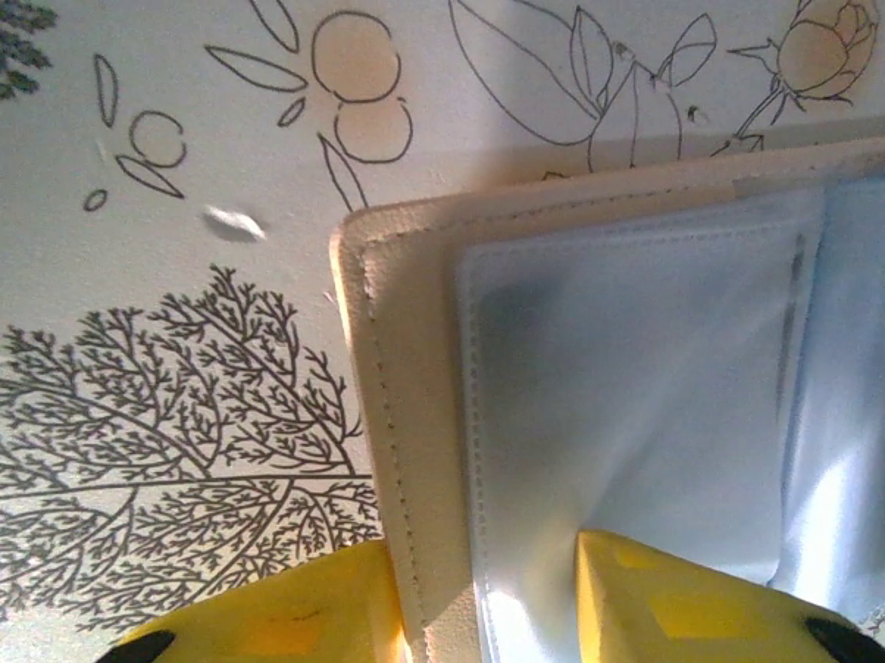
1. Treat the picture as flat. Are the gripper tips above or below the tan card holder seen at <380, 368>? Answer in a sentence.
The gripper tips appear below the tan card holder seen at <380, 368> in the picture.
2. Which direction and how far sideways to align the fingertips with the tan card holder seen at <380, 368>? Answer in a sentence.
The sideways correction needed to align the end effector with the tan card holder seen at <380, 368> is 1.4 cm to the left.
